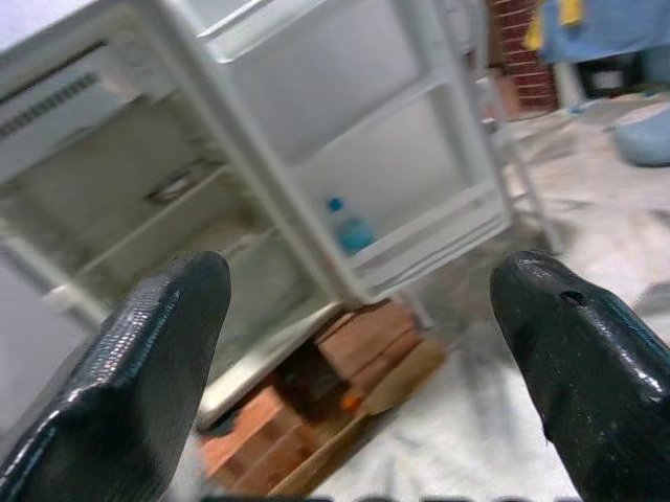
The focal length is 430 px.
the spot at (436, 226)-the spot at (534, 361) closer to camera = The spot at (534, 361)
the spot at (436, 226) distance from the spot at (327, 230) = 0.221 m
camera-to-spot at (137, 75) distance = 0.803 m
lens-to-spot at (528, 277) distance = 0.087 m
